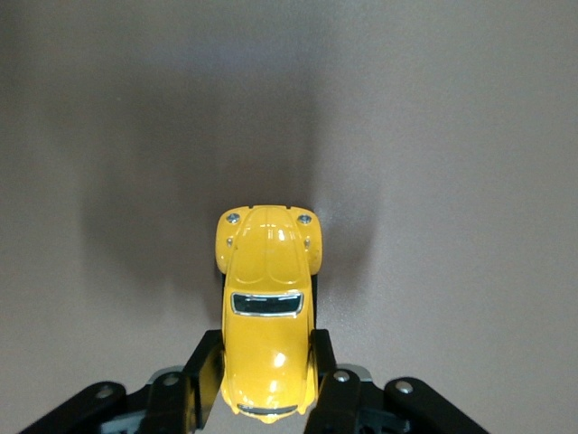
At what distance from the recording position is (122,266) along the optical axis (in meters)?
0.164

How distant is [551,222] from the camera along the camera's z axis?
6.64 inches

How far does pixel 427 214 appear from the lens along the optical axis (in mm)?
166

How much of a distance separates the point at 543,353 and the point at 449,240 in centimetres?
8.1

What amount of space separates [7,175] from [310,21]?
15.1cm

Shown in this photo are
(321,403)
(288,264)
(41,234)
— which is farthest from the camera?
(41,234)

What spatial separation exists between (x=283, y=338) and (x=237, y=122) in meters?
0.094

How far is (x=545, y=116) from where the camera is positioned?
0.527ft

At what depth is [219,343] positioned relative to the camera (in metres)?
0.148

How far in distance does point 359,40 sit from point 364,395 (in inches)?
5.56

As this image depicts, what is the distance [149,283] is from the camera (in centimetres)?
16.6

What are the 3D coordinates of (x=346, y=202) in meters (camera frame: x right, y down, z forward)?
(0.026, -0.008, 0.163)

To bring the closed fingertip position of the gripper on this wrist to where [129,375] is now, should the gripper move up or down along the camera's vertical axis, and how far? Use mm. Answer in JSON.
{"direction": "down", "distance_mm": 18}

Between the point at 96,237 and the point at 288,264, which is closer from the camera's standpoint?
the point at 288,264

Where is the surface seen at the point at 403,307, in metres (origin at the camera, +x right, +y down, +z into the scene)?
(0.055, 0.044, 0.172)

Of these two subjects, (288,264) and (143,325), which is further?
(143,325)

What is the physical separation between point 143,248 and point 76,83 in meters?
0.078

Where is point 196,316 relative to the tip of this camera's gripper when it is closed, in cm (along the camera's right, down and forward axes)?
(-3.5, -1.3, 0.5)

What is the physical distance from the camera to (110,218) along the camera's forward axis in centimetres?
16.0

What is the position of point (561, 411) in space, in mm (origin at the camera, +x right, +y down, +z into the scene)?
(143, 103, 185)

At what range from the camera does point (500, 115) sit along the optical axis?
160mm

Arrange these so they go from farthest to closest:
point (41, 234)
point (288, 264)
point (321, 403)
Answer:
1. point (41, 234)
2. point (288, 264)
3. point (321, 403)

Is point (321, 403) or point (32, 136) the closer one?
point (321, 403)

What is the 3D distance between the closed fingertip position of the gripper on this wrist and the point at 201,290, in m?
0.041

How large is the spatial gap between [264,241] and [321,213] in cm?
3.8

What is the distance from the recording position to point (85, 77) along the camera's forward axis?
15.1 cm

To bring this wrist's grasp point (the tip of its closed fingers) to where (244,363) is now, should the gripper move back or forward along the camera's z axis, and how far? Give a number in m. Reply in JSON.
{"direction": "back", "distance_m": 0.030}
